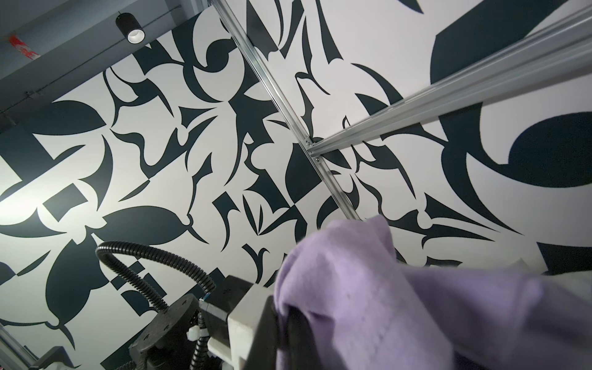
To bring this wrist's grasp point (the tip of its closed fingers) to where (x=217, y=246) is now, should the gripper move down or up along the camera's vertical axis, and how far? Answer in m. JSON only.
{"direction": "down", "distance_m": 0.136}

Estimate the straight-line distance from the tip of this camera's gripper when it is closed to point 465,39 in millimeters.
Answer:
292

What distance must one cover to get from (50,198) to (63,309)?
0.306 metres

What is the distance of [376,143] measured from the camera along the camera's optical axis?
425 mm

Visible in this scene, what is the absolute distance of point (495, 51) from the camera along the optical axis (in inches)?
7.87

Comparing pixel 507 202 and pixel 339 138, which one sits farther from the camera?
pixel 339 138

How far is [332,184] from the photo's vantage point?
725mm

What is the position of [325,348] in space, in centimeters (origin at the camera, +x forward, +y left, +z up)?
(7.2, -1.5, -5.3)

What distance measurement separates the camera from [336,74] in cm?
40.0

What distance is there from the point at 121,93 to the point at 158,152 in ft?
0.615

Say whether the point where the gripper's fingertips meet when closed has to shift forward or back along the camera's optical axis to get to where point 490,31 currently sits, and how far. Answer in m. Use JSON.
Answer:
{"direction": "forward", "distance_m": 0.099}

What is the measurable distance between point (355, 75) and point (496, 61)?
8.30 inches

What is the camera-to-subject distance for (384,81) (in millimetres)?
322

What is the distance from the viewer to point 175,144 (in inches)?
25.26

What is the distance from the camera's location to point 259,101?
2.253ft

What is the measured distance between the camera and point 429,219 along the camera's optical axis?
16.88 inches

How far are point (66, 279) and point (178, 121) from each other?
21.25 inches

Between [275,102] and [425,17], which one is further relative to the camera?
[275,102]

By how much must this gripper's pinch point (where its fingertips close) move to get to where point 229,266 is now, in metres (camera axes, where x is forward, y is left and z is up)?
(0.596, 0.181, -0.201)

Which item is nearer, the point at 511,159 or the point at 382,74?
the point at 511,159

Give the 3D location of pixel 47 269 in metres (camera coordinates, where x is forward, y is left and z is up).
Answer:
(0.590, 0.675, -0.224)

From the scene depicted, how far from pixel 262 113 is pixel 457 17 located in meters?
0.547

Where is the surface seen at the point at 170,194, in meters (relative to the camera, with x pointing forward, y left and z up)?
(0.645, 0.353, -0.024)

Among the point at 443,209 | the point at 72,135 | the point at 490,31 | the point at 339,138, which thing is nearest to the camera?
the point at 490,31

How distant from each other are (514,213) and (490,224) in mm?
45

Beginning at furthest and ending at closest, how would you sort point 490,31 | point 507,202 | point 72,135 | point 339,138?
point 72,135 → point 339,138 → point 507,202 → point 490,31

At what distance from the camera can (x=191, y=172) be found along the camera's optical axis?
0.654 metres
